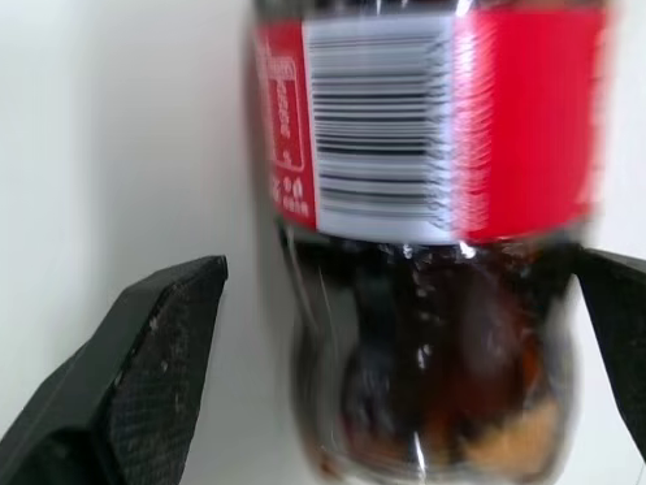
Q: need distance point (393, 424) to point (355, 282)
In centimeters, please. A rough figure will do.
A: approx. 3 cm
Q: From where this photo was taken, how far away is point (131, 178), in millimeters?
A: approx. 98 mm
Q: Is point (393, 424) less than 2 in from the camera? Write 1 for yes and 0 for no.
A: 0
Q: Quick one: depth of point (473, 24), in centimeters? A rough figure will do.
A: approx. 7 cm
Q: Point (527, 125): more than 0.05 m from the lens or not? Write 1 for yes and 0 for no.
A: 1
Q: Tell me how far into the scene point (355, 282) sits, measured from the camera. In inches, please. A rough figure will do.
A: approx. 3 in
